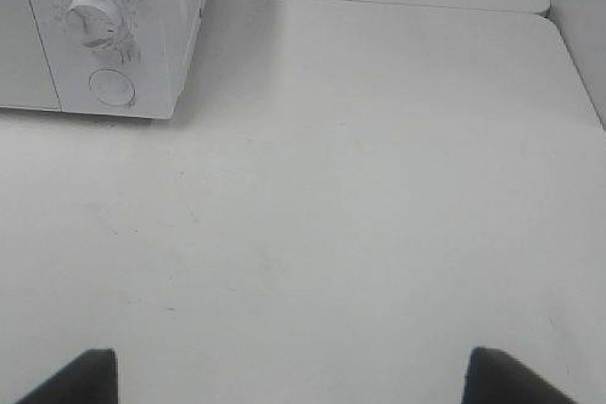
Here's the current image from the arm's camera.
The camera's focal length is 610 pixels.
Reading the image from its top edge downward, does the knob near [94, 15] come before the round button near [111, 87]? yes
A gripper heading camera-left to come level with the knob halts here. Which error is this, stopped short or overshot? stopped short
If the round button near [111, 87] were pushed directly away from the centre of the photo, which way would it move in the image, right or left? left
Viewed upside down, would the knob look lower in the photo than the round button near [111, 87]? yes
